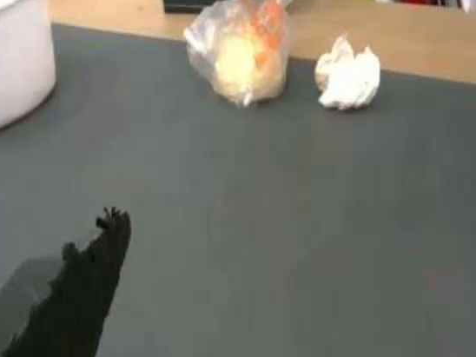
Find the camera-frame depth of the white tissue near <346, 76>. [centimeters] 42.7
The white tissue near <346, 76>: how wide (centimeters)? 6.6
